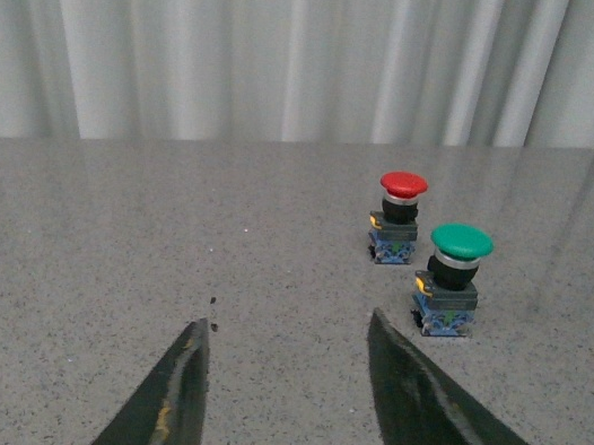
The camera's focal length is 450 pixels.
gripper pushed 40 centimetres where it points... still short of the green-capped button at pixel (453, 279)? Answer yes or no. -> no
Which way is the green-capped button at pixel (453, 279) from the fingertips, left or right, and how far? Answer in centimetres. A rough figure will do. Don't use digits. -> right thirteen centimetres
